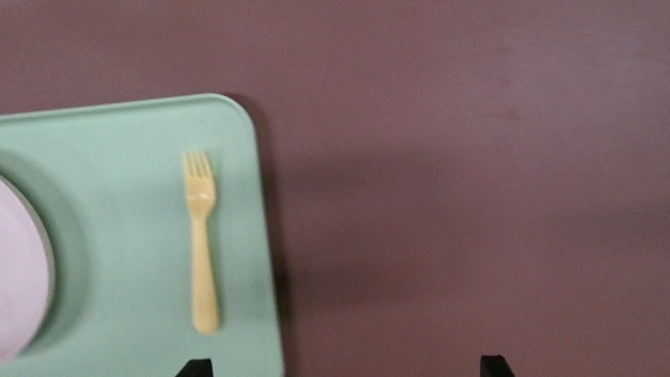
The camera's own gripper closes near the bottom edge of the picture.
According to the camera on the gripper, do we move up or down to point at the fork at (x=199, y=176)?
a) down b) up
b) up
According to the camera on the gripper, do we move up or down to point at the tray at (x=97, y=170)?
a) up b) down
a) up
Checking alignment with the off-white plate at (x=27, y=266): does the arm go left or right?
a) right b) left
b) left
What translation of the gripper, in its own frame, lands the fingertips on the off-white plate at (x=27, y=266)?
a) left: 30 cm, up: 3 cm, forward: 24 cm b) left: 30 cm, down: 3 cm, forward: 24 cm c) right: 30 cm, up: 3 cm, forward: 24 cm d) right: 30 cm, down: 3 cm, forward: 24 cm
b) left: 30 cm, down: 3 cm, forward: 24 cm
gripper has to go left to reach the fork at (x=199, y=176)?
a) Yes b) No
a) Yes
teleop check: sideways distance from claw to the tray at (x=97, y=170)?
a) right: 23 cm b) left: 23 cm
b) left: 23 cm
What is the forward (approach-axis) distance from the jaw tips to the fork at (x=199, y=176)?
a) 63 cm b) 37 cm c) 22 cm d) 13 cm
c) 22 cm
